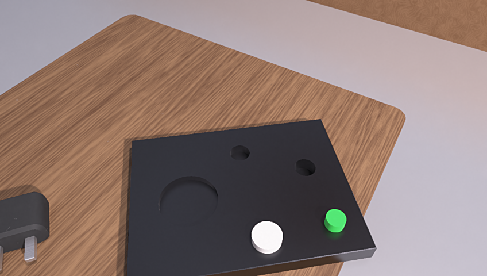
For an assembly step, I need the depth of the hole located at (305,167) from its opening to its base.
1.2cm
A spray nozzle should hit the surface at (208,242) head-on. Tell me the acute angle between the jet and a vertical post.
0 deg
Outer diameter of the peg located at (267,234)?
2.1cm
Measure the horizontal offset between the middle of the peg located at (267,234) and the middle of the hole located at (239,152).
8.2cm
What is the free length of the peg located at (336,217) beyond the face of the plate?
0.8cm
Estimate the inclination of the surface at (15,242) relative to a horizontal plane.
90 deg
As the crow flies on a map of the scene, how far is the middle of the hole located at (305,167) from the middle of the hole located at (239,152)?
5.6cm
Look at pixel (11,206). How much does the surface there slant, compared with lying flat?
0 deg
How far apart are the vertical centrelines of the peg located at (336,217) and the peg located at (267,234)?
5.1cm
